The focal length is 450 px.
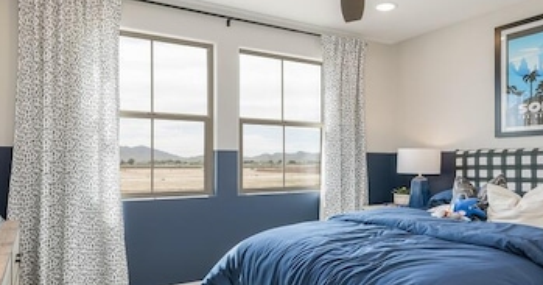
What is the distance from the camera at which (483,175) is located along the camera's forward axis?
393 centimetres

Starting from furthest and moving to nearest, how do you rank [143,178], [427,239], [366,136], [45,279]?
[366,136], [143,178], [45,279], [427,239]

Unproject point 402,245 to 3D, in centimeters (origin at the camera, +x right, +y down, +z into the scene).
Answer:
(67, 53, 218)

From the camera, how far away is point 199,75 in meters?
4.27

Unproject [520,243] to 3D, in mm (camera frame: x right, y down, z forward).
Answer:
(1137, 459, 1871)

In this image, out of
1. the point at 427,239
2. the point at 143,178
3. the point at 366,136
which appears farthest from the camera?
the point at 366,136

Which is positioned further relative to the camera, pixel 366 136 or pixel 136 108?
pixel 366 136

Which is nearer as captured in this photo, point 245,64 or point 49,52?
point 49,52

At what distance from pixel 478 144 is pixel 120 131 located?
3.24m

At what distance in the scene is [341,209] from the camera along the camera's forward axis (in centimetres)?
460

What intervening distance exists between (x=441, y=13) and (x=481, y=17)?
393mm

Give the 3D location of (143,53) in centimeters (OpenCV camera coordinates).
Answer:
(-105, -74, 409)

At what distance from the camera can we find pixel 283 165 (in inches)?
182

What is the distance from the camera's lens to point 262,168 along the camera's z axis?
14.8ft

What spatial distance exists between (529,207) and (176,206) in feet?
9.36

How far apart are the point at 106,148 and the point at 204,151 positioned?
870 millimetres

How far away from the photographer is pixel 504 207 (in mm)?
3020

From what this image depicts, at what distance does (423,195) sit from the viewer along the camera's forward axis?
167 inches

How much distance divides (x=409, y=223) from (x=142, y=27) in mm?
2736

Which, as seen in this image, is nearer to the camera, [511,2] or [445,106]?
[511,2]

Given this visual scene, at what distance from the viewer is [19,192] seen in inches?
134

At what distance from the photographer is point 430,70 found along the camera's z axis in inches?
187

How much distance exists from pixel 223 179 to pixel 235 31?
138 centimetres
